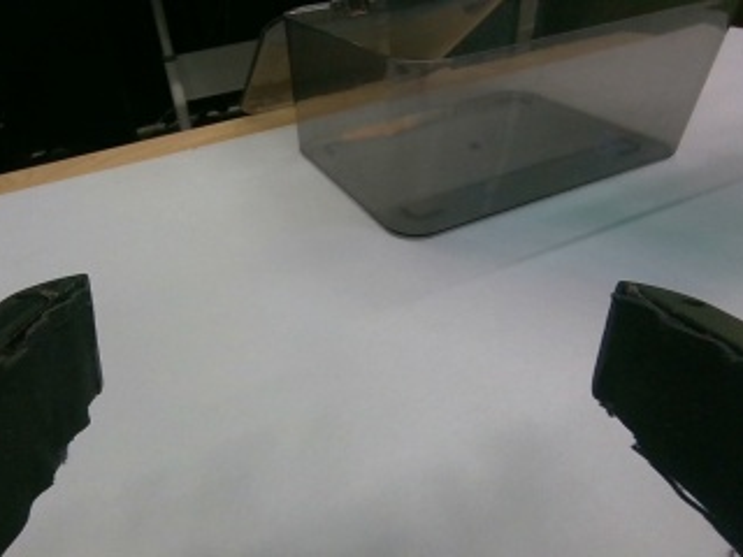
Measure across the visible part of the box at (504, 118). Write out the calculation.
Real size ≈ 25.4 cm
Edges: (298, 118), (688, 118)
Size in pixels = 688 - 298 = 390 px
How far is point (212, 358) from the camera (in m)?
0.232
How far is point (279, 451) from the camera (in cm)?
19.1
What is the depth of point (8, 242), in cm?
33.0
